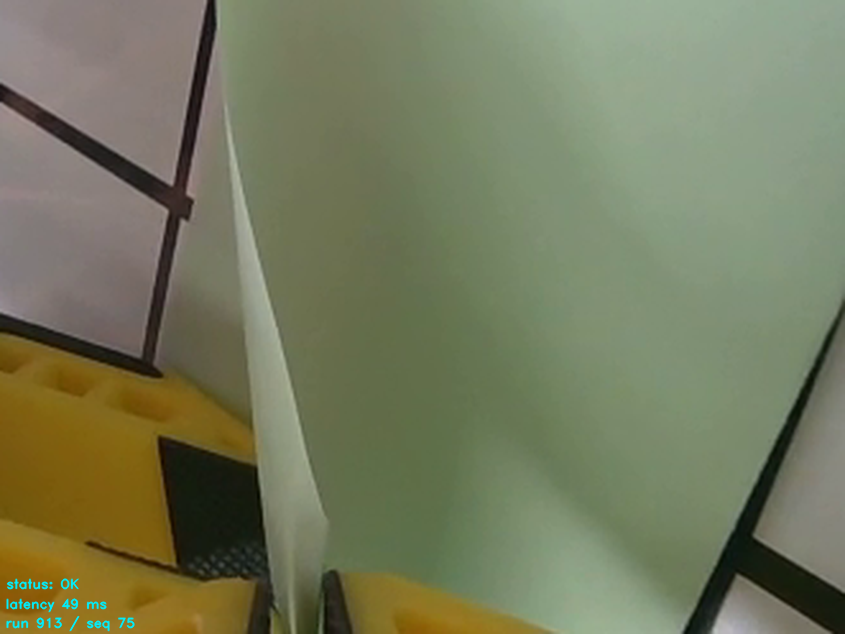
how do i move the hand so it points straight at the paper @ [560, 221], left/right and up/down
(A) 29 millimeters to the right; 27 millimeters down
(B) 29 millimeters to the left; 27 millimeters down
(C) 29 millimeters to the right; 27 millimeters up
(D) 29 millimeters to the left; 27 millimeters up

C

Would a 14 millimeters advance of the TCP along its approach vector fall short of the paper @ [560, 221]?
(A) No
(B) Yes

B

